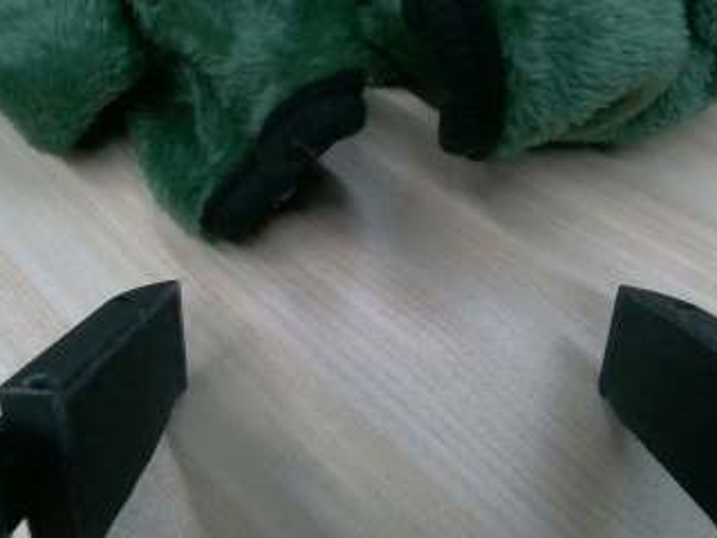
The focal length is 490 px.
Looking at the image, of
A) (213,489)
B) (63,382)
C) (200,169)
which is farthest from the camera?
(200,169)

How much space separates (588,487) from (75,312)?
0.11 m

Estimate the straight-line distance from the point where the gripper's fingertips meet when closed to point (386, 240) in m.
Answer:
0.01

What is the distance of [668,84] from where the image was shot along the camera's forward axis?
0.10 meters

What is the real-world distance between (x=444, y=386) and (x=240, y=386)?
4.2cm

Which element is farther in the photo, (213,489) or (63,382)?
(213,489)

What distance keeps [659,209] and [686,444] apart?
0.07 m

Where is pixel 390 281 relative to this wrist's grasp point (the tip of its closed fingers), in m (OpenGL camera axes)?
(0.002, 0.004, 0.000)

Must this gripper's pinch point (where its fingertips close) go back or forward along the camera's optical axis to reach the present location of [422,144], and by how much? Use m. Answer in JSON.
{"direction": "forward", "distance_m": 0.020}

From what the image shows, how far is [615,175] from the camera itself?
12.9cm

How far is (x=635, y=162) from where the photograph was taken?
0.13 metres

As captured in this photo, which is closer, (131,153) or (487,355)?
(487,355)

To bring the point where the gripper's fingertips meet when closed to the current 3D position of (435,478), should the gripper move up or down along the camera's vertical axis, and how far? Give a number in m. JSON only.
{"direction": "down", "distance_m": 0.034}

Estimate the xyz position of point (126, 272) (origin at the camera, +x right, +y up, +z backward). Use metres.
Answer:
(-0.054, -0.001, -0.112)

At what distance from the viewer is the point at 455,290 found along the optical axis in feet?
0.37

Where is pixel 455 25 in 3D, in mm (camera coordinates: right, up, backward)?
(16, 41, -81)

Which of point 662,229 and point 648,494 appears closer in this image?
point 648,494

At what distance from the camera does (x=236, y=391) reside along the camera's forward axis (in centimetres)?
10.0

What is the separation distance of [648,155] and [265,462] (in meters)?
0.12

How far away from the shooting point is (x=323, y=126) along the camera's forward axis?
9.4cm

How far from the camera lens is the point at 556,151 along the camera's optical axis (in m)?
0.13

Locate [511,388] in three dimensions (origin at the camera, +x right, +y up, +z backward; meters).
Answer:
(0.032, -0.025, -0.102)

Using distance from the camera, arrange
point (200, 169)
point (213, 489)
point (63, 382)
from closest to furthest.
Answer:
point (63, 382), point (213, 489), point (200, 169)

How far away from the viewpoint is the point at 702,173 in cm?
13.0

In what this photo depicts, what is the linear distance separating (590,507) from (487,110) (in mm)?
76

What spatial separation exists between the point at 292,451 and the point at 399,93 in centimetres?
10.2

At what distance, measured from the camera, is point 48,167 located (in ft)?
0.42
